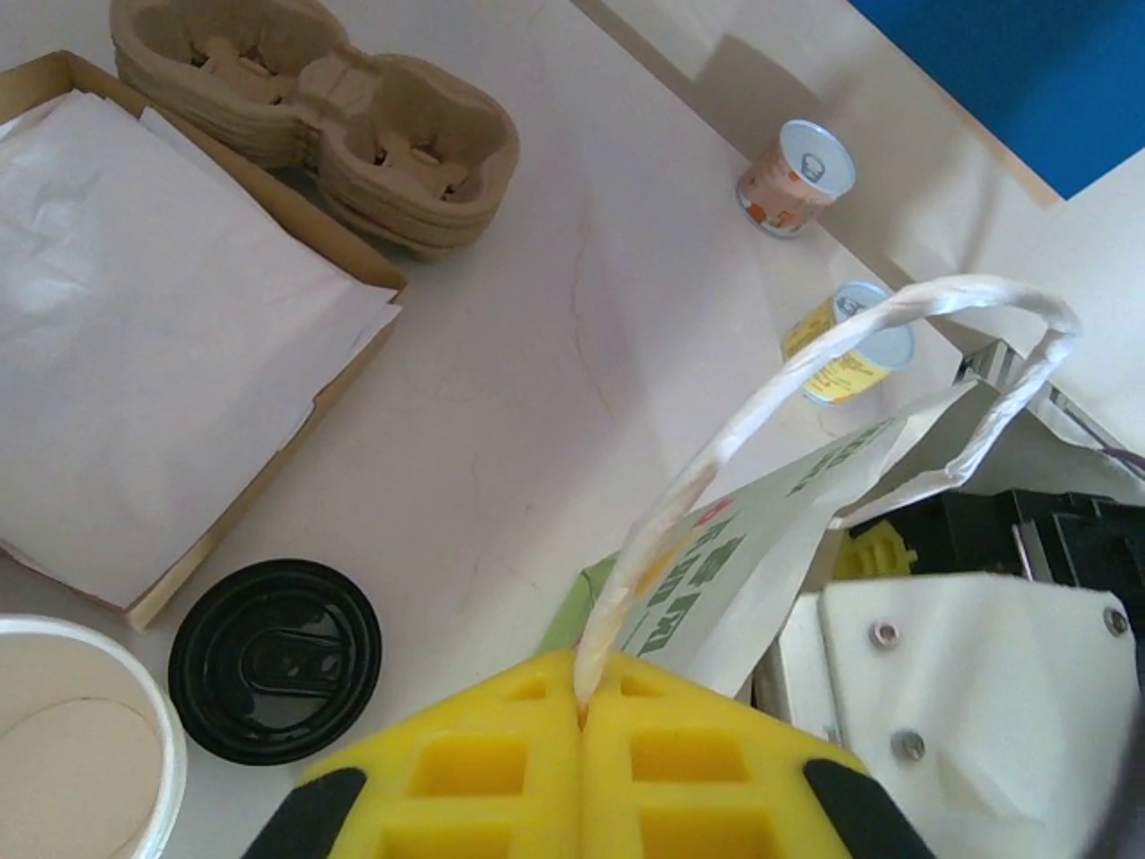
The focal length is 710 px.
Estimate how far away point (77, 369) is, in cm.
32.5
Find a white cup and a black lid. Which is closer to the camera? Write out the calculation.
White cup: at (93, 747), depth: about 26.9 cm
Black lid: at (276, 654), depth: about 33.0 cm
Depths: 26.9 < 33.0
Answer: white cup
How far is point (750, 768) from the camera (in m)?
0.06
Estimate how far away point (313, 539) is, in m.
0.36
